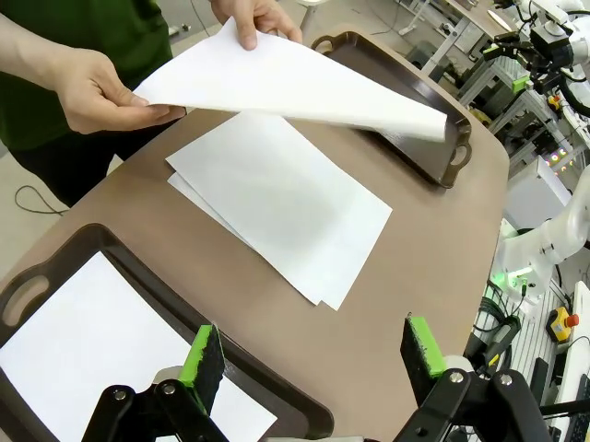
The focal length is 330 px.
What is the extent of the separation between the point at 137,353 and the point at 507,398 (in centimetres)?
36.5

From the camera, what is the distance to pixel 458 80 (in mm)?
2493

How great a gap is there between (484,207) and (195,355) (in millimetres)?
706

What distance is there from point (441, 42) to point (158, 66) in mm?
3419

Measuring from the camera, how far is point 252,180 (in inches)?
19.02

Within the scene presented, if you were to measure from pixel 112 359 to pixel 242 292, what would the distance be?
0.601ft

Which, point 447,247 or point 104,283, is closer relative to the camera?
point 104,283

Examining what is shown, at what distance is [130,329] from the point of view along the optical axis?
1.121 ft

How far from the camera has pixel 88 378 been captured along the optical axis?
298 mm

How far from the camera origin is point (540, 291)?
746 millimetres

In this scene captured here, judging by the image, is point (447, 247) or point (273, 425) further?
point (447, 247)

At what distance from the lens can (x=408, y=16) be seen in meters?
3.04

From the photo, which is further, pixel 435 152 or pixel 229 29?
pixel 435 152

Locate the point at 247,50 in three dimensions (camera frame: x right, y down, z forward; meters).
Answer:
(-0.050, -0.190, 0.326)

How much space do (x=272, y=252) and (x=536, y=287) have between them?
2.553 feet

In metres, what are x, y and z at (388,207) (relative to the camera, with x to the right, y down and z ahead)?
(0.161, -0.029, 0.548)

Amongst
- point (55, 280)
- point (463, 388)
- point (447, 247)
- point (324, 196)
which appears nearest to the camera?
point (463, 388)

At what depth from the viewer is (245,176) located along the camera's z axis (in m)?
0.48

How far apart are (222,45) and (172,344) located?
0.34m

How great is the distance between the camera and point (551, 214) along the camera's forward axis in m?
1.78

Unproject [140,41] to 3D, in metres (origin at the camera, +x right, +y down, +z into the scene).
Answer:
(-0.265, -0.317, 0.474)

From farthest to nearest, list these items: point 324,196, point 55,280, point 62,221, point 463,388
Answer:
point 324,196 → point 62,221 → point 55,280 → point 463,388

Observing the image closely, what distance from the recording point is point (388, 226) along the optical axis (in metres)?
0.53
